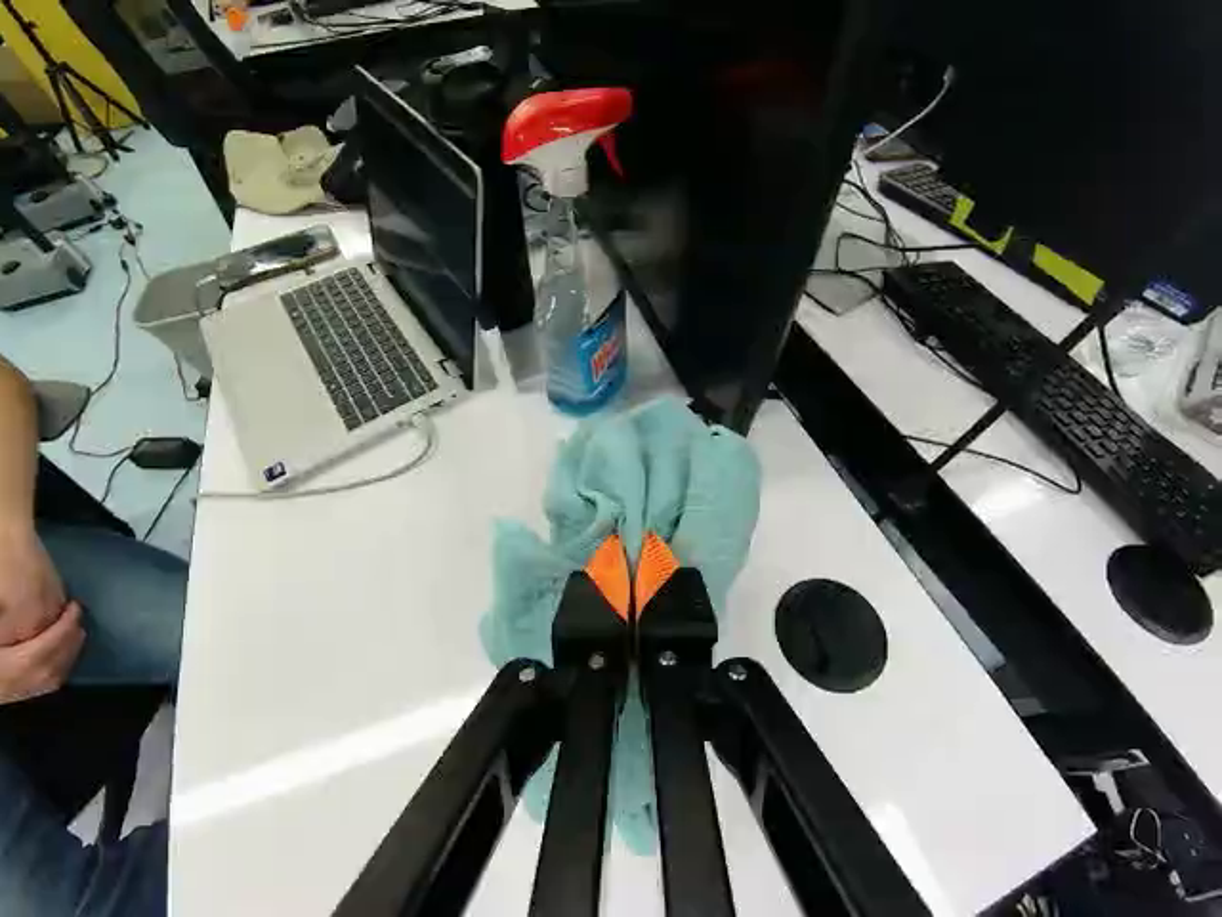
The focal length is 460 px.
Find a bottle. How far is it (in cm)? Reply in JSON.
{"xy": [554, 128], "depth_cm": 29.9}
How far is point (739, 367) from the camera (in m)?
0.340
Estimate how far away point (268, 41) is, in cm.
129.6
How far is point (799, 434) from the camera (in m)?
0.486
